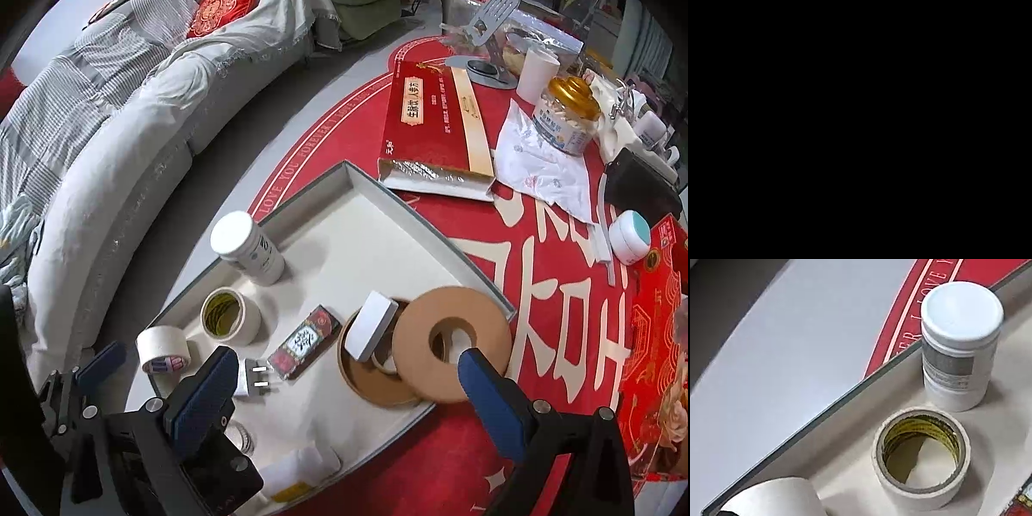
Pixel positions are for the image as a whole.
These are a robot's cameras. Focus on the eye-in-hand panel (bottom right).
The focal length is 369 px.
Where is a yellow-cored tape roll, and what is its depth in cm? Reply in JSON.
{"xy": [922, 459], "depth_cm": 20.2}
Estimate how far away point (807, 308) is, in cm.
80.9
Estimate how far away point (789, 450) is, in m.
0.180
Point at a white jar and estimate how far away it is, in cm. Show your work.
Position in the image: (961, 354)
Edge pixels: (922, 347), (996, 347)
Size in the image = 996 - 922 = 74 px
True size ≈ 3.5 cm
Depth = focal length * true size / size in the image = 369 * 3.5 / 74 = 17.5 cm
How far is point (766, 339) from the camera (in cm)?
77.4
